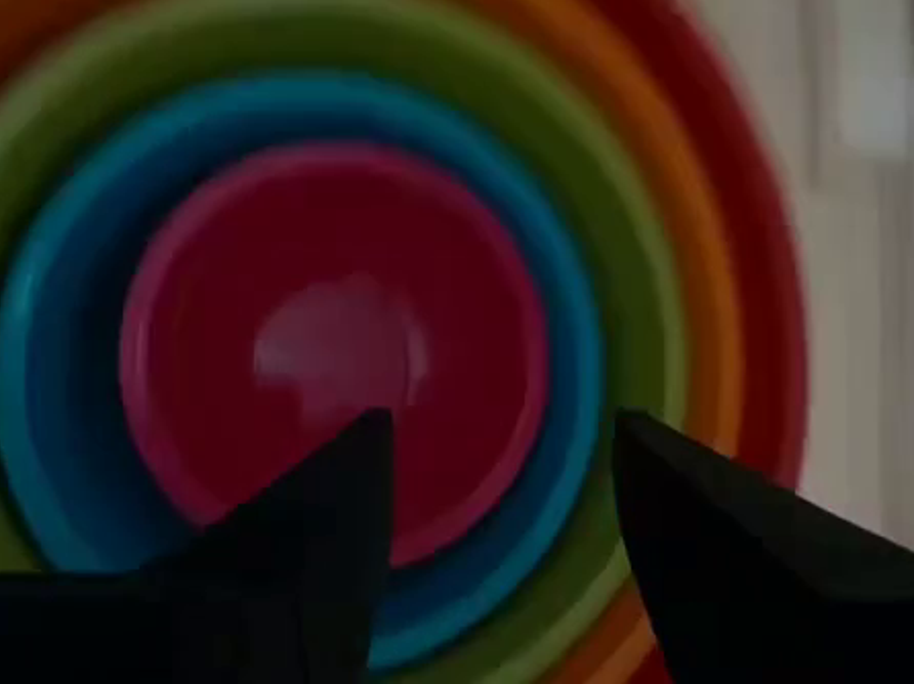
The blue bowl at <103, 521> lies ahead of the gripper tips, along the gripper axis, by 1.7 in.
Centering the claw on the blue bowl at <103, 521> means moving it 3.8 in left and 2.1 in down.
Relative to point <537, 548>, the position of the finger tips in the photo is higher.
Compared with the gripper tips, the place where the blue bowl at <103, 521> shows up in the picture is lower.
